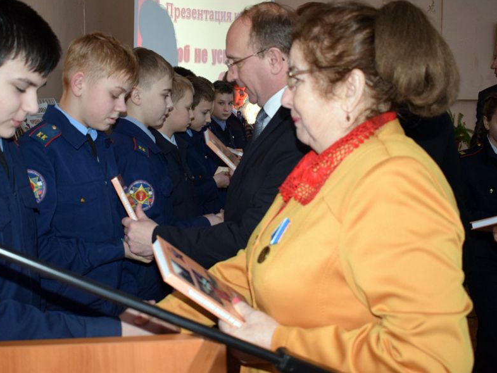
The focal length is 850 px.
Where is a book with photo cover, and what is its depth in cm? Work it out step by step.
Pixel: (196, 282)
Opposite edges: (152, 246), (243, 322)
Apparent size = √((243 - 152)² + (322 - 246)²) = 119 px
Real size ≈ 19.8 cm
Depth = focal length × real size / apparent size = 850 × 19.8 / 119 = 141.4 cm
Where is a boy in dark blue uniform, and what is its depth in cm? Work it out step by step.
Pixel: (81, 173)
Opposite edges: (76, 310), (87, 35)
Apparent size = √((87 - 76)² + (310 - 35)²) = 275 px
Real size ≈ 71.5 cm
Depth = focal length × real size / apparent size = 850 × 71.5 / 275 = 221.0 cm
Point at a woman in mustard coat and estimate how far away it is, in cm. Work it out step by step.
Pixel: (358, 206)
Opposite edges: (347, 370), (373, 8)
Apparent size = √((373 - 347)² + (370 - 8)²) = 363 px
Real size ≈ 61.3 cm
Depth = focal length × real size / apparent size = 850 × 61.3 / 363 = 143.5 cm
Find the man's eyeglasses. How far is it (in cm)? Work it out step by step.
Pixel: (242, 59)
Opposite edges: (226, 64), (270, 47)
Apparent size = √((270 - 226)² + (64 - 47)²) = 47 px
Real size ≈ 12.9 cm
Depth = focal length × real size / apparent size = 850 × 12.9 / 47 = 233.3 cm
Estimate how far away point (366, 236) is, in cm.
136.5
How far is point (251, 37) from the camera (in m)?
2.251
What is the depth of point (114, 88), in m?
2.288
